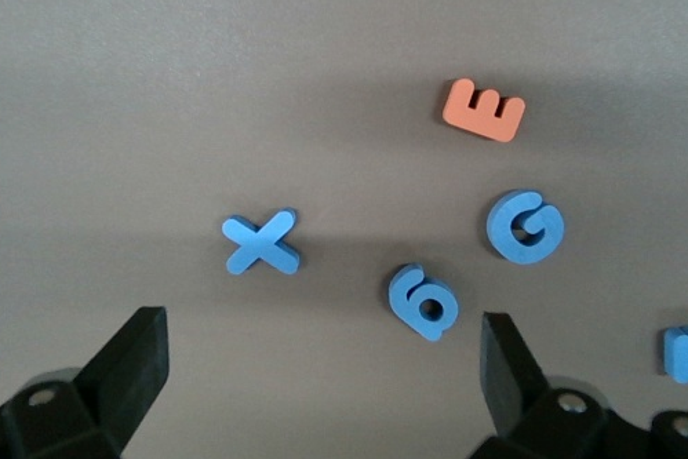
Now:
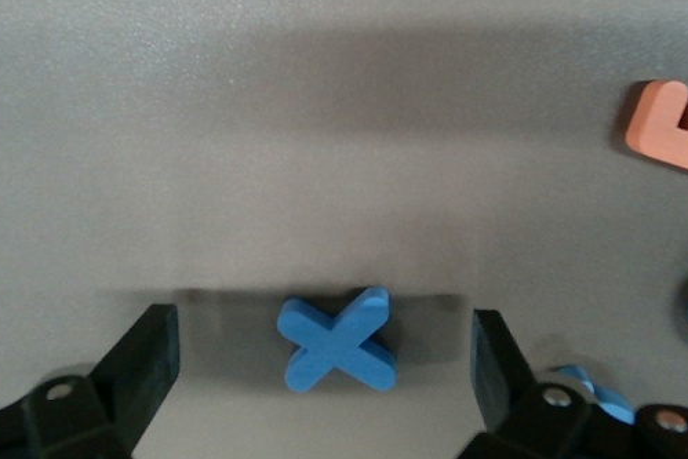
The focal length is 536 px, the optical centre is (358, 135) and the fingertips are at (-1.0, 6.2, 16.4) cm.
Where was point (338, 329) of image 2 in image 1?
[261, 232]
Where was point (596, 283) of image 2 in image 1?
[427, 208]
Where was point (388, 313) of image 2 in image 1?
[293, 222]
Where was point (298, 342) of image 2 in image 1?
[235, 240]
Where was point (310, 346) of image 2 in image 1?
[243, 243]
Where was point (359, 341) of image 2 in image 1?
[274, 240]
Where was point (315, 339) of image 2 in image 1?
[246, 238]
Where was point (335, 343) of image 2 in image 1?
[259, 241]
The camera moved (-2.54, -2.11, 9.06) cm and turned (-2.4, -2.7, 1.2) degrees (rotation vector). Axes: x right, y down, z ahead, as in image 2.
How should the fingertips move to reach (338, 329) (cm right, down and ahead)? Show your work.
Same point in image 1: (261, 232)
Lens distortion: small
With the camera's turn undone = (261, 232) rotated by (2.4, 2.7, -1.2) degrees = (289, 210)
Disparity in y = 210 - 329 = -119 px
Pixels from centre = 210 - 135 = 75 px
Depth = (focal length × move down - pixels from centre × move ahead) / disparity = (536 × (-2.11) - 75 × 9.06) / (-119) = (-1130.96 - 679.5) / (-119) = -1810.46 / (-119) = 15.2 cm
Right of the camera = (x - centre x) × depth / focal length = (338 - 358) × 15.2 / 536 = -0.6 cm
Down from the camera = (y - centre y) × depth / focal length = (329 - 135) × 15.2 / 536 = 5.5 cm
Offset = (right, down, depth) - fingertips = (-0.6, 5.5, 15.2) - (-1.0, 6.2, 16.4) = (0.4, -0.7, -1.2) cm
Between the fingers? yes
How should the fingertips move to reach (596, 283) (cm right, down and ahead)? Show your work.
Same point in image 1: (427, 208)
Lens distortion: small
With the camera's turn undone = (427, 208) rotated by (2.4, 2.7, -1.2) degrees = (454, 184)
Disparity in x = 454 - 596 = -142 px
Pixels from centre = 454 - 358 = 96 px
Depth = (focal length × move right - pixels from centre × move ahead) / disparity = (536 × (-2.54) - 96 × 9.06) / (-142) = (-1361.44 - 869.76) / (-142) = -2231.2 / (-142) = 15.7 cm
Right of the camera = (x - centre x) × depth / focal length = (596 - 358) × 15.7 / 536 = 7.0 cm
Down from the camera = (y - centre y) × depth / focal length = (283 - 135) × 15.7 / 536 = 4.3 cm
Offset = (right, down, depth) - fingertips = (7.0, 4.3, 15.7) - (-1.0, 6.2, 16.4) = (8.0, -1.9, -0.7) cm
Between the fingers? no
